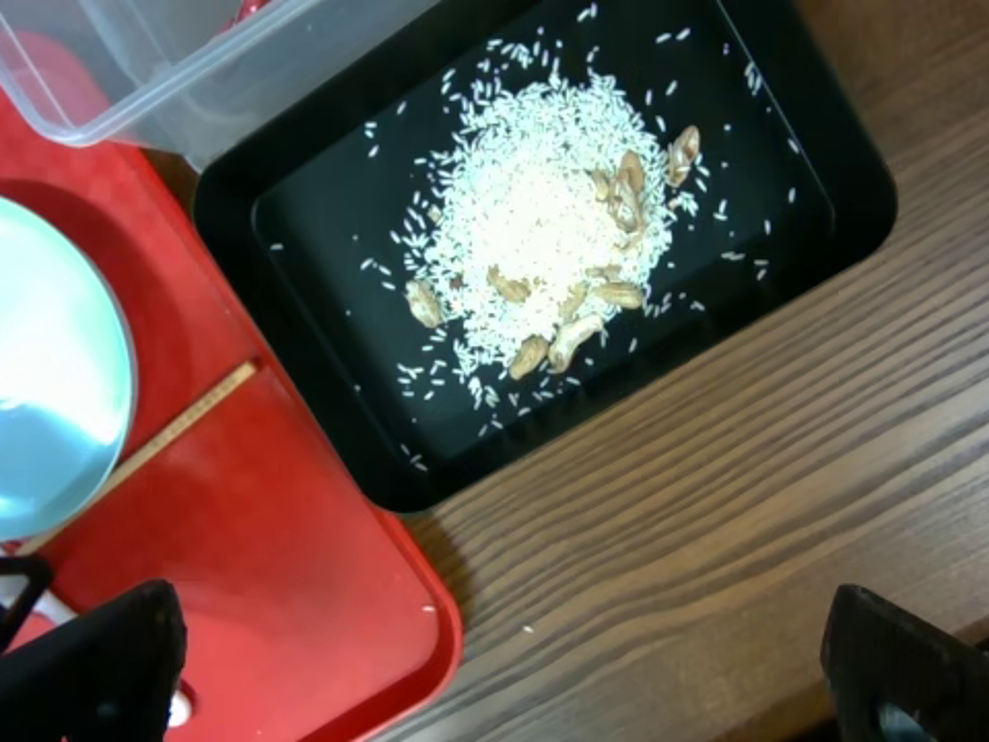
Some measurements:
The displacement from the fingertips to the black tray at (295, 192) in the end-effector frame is 10.6 cm left, 1.3 cm up and 27.0 cm forward.
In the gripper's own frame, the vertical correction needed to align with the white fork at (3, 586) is 18.5 cm down.
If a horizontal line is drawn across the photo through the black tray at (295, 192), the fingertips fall below it.
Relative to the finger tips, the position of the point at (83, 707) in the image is lower.
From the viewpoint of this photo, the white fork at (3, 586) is 35.9 cm away.
